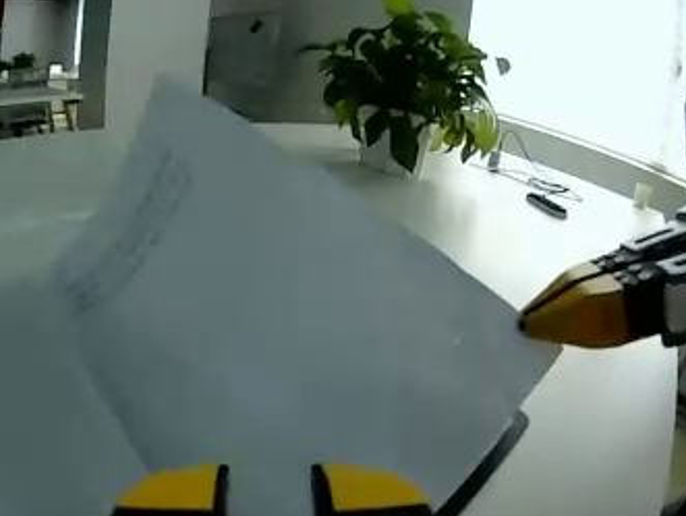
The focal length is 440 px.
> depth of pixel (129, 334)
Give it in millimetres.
223 millimetres
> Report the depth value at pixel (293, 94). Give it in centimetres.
310.8 centimetres
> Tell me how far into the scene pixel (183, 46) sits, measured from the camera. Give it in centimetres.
254.9 centimetres
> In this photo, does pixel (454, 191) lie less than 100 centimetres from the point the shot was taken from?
Yes
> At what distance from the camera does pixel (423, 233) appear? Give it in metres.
0.547 metres
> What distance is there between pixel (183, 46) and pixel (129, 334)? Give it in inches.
114.2 inches
